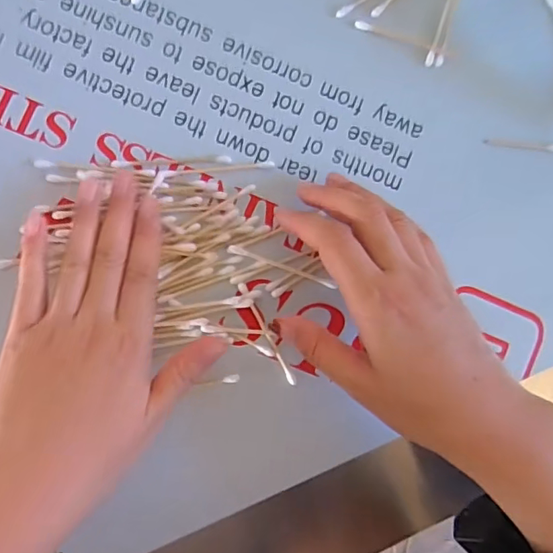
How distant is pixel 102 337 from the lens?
0.278 m

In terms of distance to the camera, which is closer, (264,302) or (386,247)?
(386,247)

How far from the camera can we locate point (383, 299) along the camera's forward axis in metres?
0.259

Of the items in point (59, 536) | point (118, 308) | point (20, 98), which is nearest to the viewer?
point (59, 536)

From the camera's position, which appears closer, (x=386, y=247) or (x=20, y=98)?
(x=386, y=247)

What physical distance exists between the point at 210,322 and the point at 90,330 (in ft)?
0.242

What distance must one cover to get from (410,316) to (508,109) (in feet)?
0.576

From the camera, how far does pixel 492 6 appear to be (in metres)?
0.340

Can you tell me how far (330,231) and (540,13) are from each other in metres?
0.223

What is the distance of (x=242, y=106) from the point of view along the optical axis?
33.0 cm

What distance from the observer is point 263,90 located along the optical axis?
330mm

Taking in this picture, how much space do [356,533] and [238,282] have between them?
0.199 meters

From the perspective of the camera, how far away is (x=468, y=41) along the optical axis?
0.339 meters

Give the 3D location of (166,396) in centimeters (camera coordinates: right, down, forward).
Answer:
(-5.9, 6.4, 28.3)

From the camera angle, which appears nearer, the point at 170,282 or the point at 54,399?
the point at 54,399

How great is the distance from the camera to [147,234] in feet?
0.998

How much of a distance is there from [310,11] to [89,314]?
9.14 inches

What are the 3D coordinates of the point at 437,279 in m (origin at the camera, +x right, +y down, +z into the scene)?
(0.087, 0.002, 0.279)

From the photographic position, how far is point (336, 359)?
10.89 inches

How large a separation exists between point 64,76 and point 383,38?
20.3 cm

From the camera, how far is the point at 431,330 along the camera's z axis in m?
0.255

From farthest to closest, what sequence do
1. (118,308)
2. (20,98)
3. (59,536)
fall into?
(20,98) → (118,308) → (59,536)

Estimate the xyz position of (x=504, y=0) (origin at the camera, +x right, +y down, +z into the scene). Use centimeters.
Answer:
(15.2, -18.3, 34.1)
